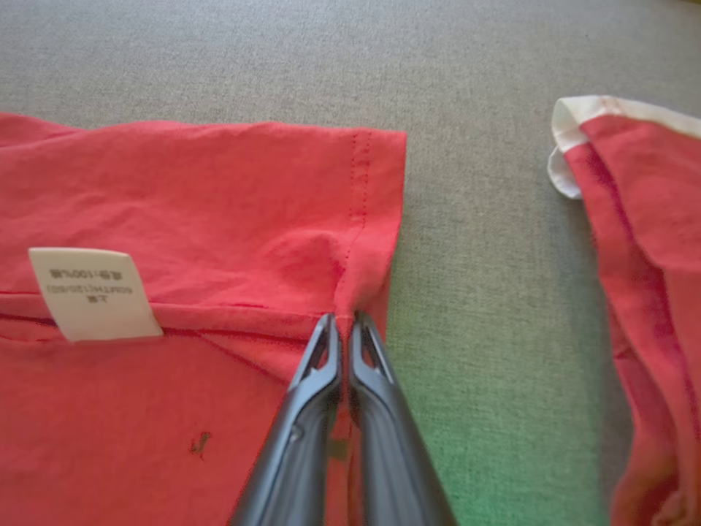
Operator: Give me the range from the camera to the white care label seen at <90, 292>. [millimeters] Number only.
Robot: 94
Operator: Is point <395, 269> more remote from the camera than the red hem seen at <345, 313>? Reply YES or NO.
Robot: YES.
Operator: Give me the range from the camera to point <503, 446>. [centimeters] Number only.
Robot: 11.1
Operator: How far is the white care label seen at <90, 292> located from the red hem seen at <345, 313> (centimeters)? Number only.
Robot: 6.8
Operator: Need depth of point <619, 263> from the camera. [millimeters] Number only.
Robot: 106
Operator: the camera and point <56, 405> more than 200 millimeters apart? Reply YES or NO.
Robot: NO.
